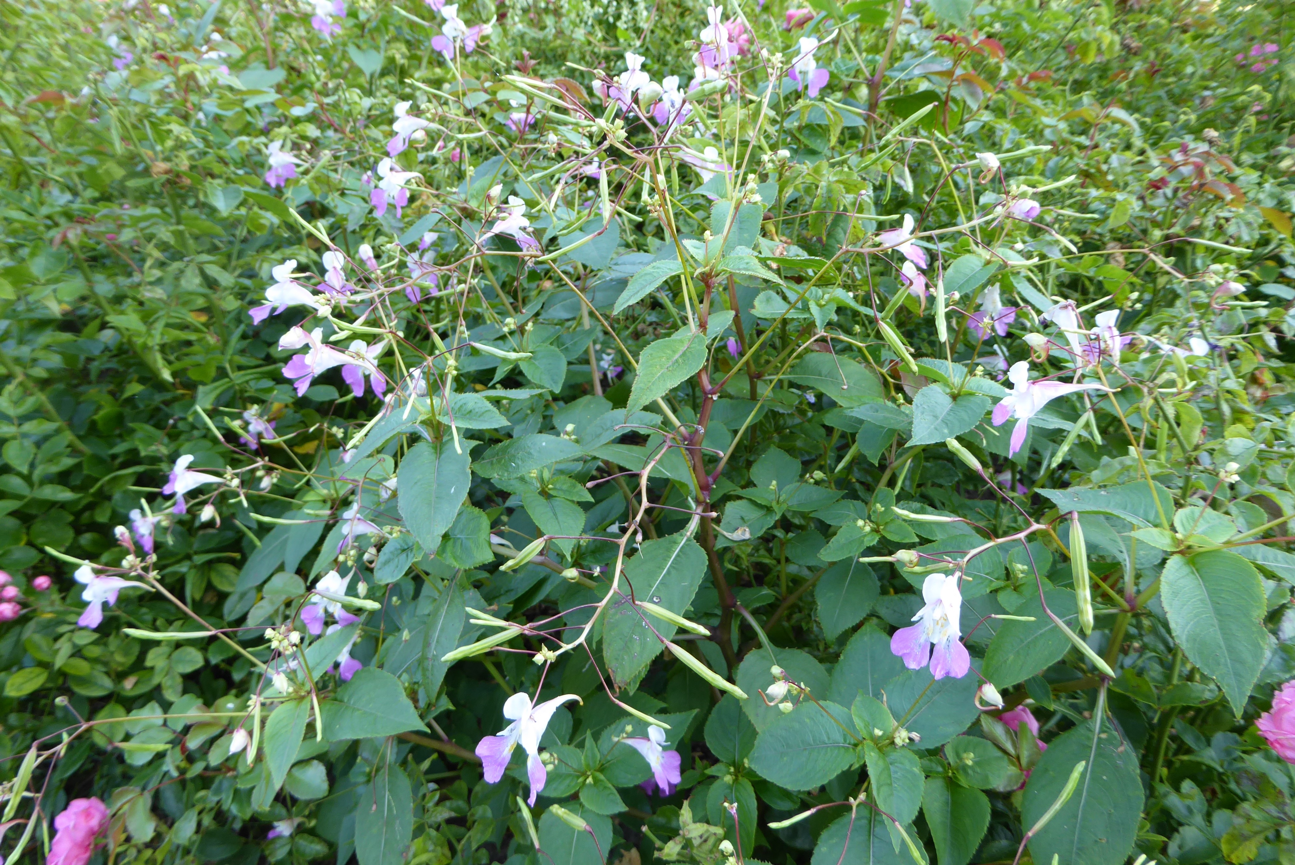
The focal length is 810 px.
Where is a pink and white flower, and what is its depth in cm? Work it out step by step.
Pixel: (521, 736)
Edges: (498, 782), (562, 694)
Span in pixels = √((562 - 498)² + (782 - 694)²) = 109 px
Real span ≈ 3.0 cm
Depth = focal length × real span / span in pixels = 810 × 3.0 / 109 = 22.3 cm
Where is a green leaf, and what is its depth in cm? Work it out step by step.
Pixel: (1218, 618)
Edges: (1196, 555), (1245, 707)
Span in pixels = √((1245 - 1196)² + (707 - 555)²) = 160 px
Real span ≈ 3.7 cm
Depth = focal length × real span / span in pixels = 810 × 3.7 / 160 = 18.7 cm
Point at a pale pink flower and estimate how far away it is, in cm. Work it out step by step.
Pixel: (1029, 400)
Edges: (995, 425), (1100, 385)
Span in pixels = √((1100 - 995)² + (425 - 385)²) = 112 px
Real span ≈ 3.2 cm
Depth = focal length × real span / span in pixels = 810 × 3.2 / 112 = 23.1 cm
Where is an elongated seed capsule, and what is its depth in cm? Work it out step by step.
Pixel: (1080, 574)
Edges: (1073, 511), (1088, 632)
Span in pixels = √((1088 - 1073)² + (632 - 511)²) = 122 px
Real span ≈ 3.0 cm
Depth = focal length × real span / span in pixels = 810 × 3.0 / 122 = 19.9 cm
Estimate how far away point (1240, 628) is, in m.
0.185
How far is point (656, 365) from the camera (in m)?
0.226
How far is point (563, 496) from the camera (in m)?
0.271
